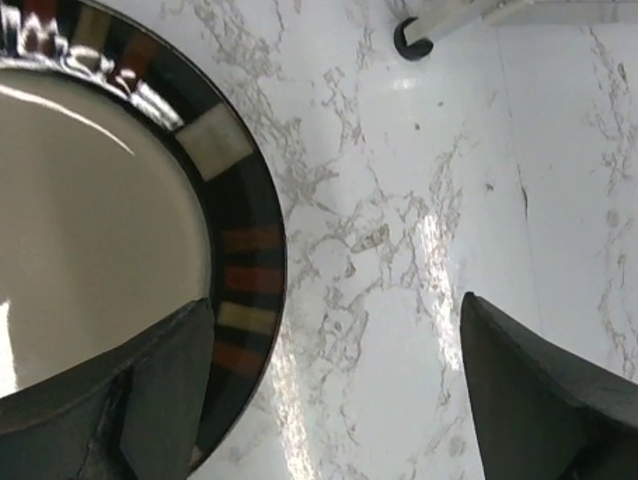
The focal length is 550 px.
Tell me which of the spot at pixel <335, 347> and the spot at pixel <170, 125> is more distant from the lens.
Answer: the spot at pixel <335, 347>
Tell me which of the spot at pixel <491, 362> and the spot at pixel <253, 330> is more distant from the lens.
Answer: the spot at pixel <253, 330>
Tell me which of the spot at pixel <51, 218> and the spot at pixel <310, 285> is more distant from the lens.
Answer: the spot at pixel <310, 285>
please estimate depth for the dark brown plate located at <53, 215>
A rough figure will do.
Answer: 23cm
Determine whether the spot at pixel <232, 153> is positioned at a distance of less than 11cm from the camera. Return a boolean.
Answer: false
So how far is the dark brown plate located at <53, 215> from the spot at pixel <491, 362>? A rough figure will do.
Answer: 19cm
